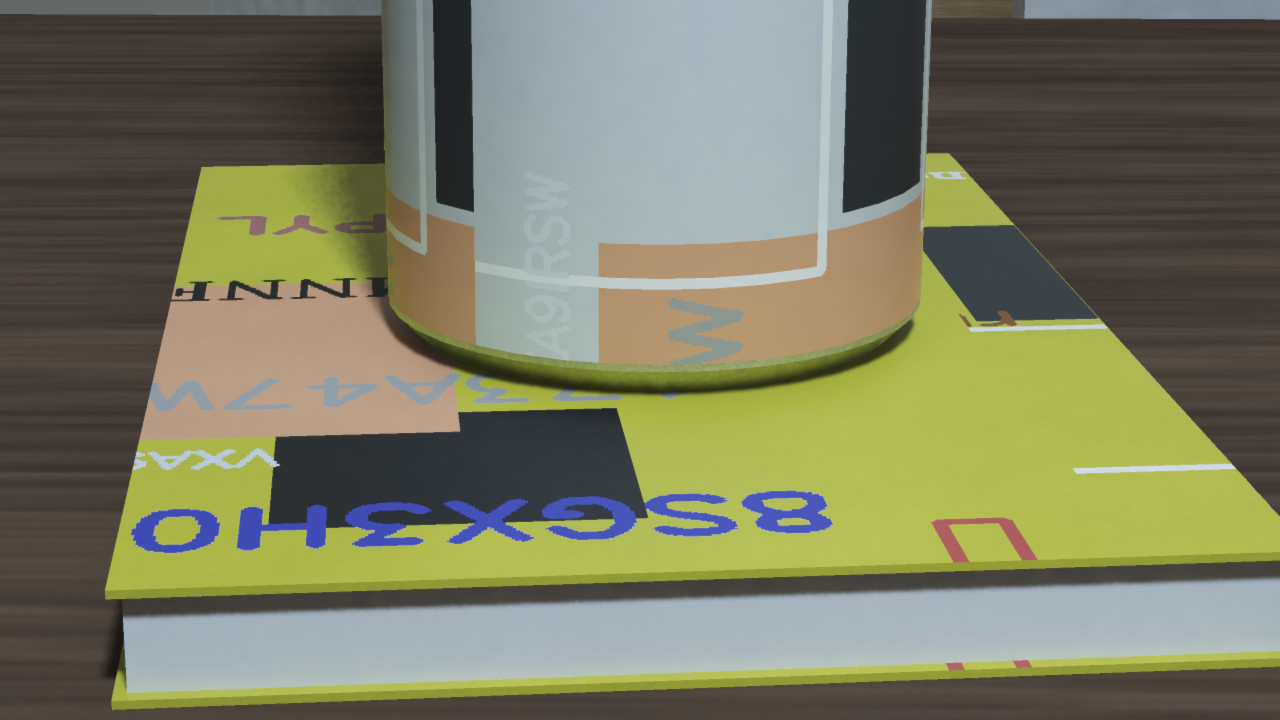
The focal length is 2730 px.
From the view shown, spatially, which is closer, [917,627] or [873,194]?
[917,627]

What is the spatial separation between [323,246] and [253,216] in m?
0.02

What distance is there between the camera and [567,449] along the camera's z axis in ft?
1.08

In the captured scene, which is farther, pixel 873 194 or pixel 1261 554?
pixel 873 194

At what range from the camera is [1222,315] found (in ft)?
1.42

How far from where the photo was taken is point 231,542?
0.30m

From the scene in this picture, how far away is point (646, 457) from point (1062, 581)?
5.5 centimetres

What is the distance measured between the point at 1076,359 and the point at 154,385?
0.12 m

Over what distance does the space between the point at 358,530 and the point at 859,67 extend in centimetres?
9.1

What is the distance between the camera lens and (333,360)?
36.3 cm

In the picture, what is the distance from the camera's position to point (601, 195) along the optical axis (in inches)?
13.37

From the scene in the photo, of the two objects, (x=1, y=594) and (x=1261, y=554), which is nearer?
(x=1261, y=554)

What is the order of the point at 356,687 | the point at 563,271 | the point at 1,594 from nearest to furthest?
1. the point at 356,687
2. the point at 1,594
3. the point at 563,271

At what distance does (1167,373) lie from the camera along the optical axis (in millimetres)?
405

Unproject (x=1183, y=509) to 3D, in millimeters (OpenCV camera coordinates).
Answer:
(62, 17, 311)

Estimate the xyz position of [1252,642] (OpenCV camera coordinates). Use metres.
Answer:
(0.068, 0.031, 0.304)

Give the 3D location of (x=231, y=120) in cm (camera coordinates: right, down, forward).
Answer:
(-8.5, -5.0, 56.6)

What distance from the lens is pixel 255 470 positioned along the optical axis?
12.68 inches

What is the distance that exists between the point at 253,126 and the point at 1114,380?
0.25m

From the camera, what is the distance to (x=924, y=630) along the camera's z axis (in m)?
0.30

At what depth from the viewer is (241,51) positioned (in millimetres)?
637

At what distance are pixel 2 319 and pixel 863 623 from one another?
0.18 metres

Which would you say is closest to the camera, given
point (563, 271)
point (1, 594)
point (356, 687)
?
point (356, 687)
